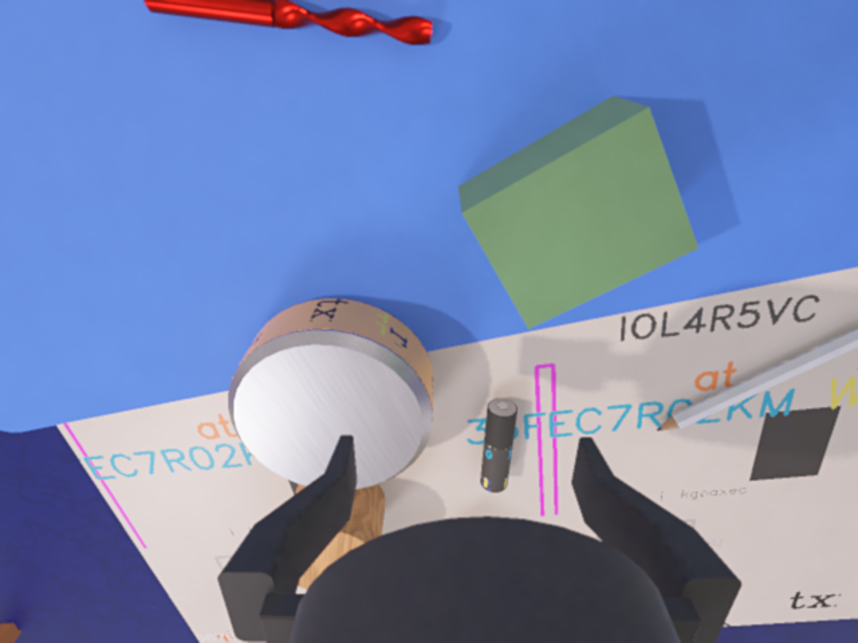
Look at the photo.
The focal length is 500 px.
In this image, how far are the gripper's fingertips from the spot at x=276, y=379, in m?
0.082 m

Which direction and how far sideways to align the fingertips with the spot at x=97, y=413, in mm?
Left: 178 mm

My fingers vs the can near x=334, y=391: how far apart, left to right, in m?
Left: 0.049 m

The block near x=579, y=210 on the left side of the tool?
Nope

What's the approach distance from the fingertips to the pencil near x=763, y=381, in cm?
7.0 cm

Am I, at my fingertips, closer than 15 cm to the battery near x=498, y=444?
Yep

